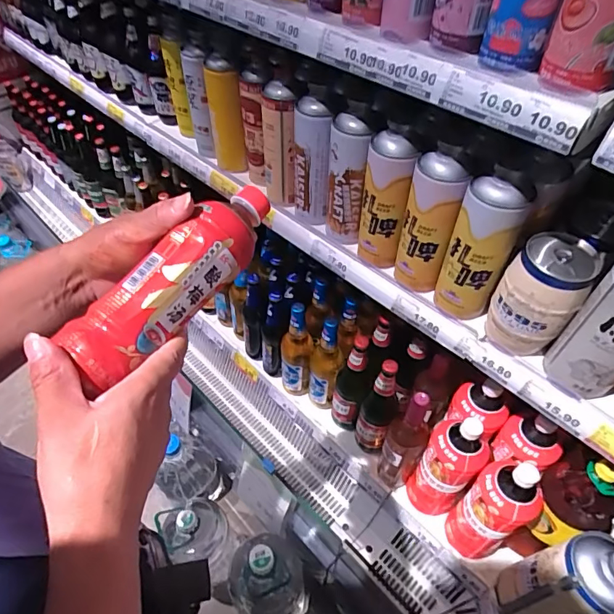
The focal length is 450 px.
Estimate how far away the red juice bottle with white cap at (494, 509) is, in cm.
75.3
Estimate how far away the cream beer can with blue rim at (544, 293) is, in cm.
60.2
